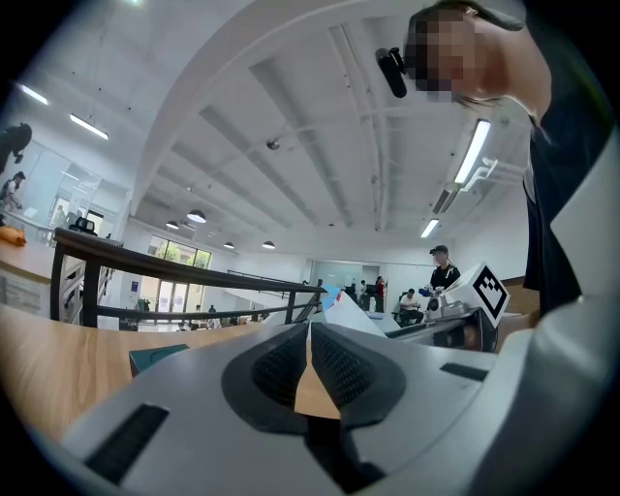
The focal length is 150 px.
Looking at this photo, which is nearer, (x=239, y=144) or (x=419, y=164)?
(x=419, y=164)

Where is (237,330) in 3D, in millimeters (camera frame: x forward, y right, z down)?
(670, -384, 432)

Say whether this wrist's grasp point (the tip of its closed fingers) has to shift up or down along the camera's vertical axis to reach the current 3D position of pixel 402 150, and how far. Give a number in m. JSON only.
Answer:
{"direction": "up", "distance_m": 1.940}

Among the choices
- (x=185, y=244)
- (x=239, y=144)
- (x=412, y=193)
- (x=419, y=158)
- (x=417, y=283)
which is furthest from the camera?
(x=185, y=244)

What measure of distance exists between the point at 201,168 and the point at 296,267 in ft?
16.260

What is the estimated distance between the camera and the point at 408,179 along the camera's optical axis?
288.5 cm

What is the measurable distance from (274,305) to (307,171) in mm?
5787

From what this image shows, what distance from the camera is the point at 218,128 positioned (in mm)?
2253

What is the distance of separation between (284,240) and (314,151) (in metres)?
4.496

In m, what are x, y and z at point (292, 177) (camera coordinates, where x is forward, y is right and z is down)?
(3.948, -0.534, -2.053)

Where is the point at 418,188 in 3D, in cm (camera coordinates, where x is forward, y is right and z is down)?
(302.0, 269.5, -151.6)

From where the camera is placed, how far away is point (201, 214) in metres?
3.338

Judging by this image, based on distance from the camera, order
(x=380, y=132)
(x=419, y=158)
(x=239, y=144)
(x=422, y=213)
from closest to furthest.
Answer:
1. (x=380, y=132)
2. (x=419, y=158)
3. (x=239, y=144)
4. (x=422, y=213)

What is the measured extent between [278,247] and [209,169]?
4247mm

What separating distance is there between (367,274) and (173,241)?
8.835m

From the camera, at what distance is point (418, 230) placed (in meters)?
4.959

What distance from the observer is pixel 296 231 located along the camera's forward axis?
22.096ft

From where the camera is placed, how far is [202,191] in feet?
14.648

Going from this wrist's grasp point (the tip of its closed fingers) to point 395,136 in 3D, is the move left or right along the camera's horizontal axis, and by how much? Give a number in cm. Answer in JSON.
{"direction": "right", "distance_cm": 148.8}

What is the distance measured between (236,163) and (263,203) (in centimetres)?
217.8

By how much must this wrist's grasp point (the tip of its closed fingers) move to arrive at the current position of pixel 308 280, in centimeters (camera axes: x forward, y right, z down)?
(583.8, -9.7, 123.9)

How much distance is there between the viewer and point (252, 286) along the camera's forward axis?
948 millimetres

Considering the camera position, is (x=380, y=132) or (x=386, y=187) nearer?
(x=380, y=132)

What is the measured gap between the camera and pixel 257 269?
6.652 meters

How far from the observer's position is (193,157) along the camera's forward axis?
303.7cm

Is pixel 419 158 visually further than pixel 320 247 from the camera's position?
No

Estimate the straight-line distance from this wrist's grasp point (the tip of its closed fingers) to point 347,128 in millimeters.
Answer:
3115
